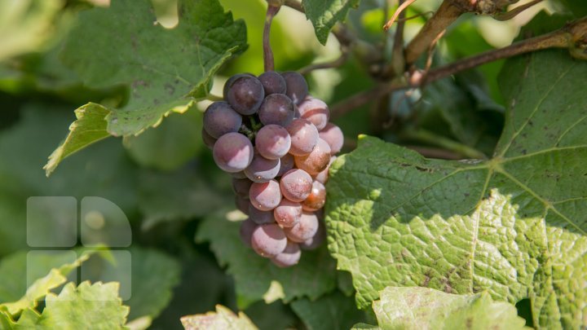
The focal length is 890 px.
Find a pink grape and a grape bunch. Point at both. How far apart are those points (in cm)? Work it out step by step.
Pink grape: pixel (232, 152), depth ≈ 37.5 cm
Grape bunch: pixel (274, 159), depth ≈ 38.6 cm
Difference in the image plane ≈ 1.8 cm
Depth difference = 38.6 − 37.5 = 1.1 cm
Distance = √(difference in the image plane² + depth difference²) = √(1.8² + 1.1²) = 2.1 cm
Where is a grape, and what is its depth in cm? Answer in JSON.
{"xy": [245, 94], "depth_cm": 38.1}
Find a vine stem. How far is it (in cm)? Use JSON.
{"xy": [267, 39], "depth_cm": 40.9}
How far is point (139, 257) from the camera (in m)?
0.506
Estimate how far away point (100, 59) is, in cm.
44.9
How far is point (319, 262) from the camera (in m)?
0.455
